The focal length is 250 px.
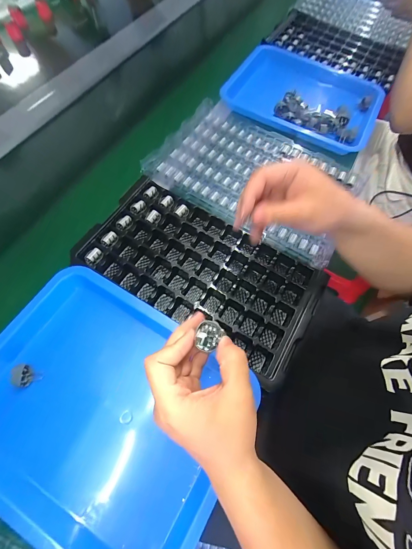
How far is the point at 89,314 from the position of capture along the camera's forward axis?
0.417 metres

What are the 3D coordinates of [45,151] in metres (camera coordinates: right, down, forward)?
(-1.119, -0.855, 1.769)

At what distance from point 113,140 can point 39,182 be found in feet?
2.038

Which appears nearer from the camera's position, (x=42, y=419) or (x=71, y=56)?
(x=42, y=419)

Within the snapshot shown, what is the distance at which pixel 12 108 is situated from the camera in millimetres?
1471

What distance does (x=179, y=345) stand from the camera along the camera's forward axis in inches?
8.82

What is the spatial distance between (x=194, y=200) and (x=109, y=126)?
1.807 m

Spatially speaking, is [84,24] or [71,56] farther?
[71,56]

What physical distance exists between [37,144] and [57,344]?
6.045 feet

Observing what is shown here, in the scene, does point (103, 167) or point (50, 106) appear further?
point (103, 167)

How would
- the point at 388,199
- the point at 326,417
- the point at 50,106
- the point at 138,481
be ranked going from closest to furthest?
the point at 326,417 → the point at 138,481 → the point at 388,199 → the point at 50,106

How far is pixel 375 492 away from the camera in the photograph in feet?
0.665

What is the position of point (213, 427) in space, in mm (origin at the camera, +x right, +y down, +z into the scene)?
(6, 124, 206)

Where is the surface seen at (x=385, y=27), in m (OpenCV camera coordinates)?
(0.532, -0.734, 0.752)

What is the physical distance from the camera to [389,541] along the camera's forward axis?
7.14 inches

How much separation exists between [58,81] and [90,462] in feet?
6.236

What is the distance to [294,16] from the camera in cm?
69.2

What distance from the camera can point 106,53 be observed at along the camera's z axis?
1417mm

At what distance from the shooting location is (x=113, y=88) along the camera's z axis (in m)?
1.621

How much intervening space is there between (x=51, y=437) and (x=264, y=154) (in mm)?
612

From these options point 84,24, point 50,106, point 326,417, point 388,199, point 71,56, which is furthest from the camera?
point 50,106

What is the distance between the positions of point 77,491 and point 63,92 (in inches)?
75.68

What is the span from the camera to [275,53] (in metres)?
0.635
